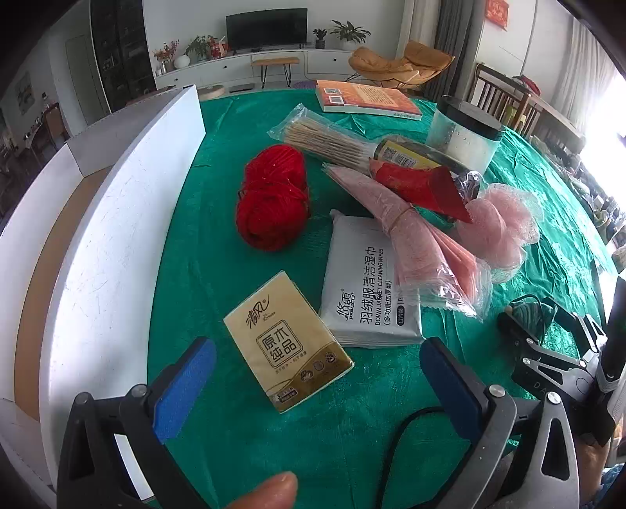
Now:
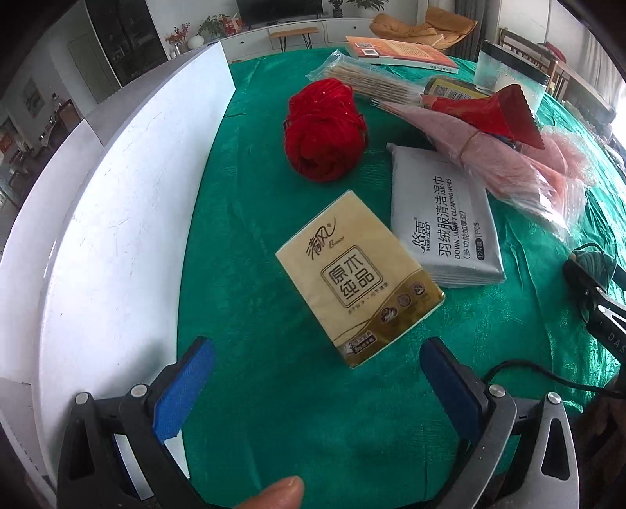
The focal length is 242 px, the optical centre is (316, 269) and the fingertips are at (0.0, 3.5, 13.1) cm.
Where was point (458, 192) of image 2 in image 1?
[388, 261]
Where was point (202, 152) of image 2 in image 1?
[169, 206]
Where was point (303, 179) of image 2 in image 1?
[251, 248]
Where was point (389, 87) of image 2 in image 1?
[343, 147]
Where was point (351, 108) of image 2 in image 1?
[297, 181]
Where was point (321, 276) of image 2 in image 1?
[256, 342]
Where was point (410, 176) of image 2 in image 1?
[344, 248]
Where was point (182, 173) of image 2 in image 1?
[150, 231]
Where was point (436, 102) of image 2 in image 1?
[381, 169]
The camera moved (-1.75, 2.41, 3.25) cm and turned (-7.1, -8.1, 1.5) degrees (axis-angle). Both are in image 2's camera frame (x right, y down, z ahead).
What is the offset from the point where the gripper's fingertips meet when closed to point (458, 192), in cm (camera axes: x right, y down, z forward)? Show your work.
In image 1: (388, 261)
Lens distortion: too large to triangulate
Depth ≈ 14.4 cm
Right of the camera ≈ 10.1 cm
Down from the camera ≈ -5.5 cm
From the fingertips = (right, down, depth) - fingertips = (10.1, -5.5, 14.4) - (0.0, 3.5, 13.1) = (10.1, -9.0, 1.3) cm
Between the fingers? no
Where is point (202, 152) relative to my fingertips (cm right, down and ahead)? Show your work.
In image 1: (169, 206)
Lens distortion: too large to triangulate
Depth ≈ 20.3 cm
Right of the camera ≈ -11.5 cm
Down from the camera ≈ -11.8 cm
From the fingertips = (right, down, depth) - fingertips = (-11.5, -11.8, 20.3) - (0.0, 3.5, 13.1) = (-11.5, -15.3, 7.2) cm
Between the fingers? no
